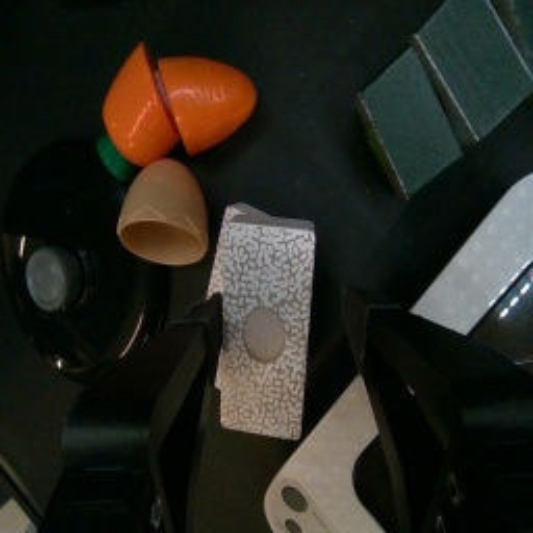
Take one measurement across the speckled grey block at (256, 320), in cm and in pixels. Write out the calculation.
Real size ~ 3.5 cm
Edge pixels: (225, 318), (306, 324)
Size in the image = sqrt((306 - 225)**2 + (324 - 318)**2) = 81 px
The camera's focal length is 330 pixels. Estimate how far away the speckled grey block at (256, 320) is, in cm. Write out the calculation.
Depth = focal length * real size / size in the image = 330 * 3.5 / 81 = 14.3 cm
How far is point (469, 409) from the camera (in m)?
0.070
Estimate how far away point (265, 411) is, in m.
0.145
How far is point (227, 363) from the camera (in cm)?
14.4
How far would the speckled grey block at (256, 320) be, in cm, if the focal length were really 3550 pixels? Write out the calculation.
Depth = focal length * real size / size in the image = 3550 * 3.5 / 81 = 153.4 cm
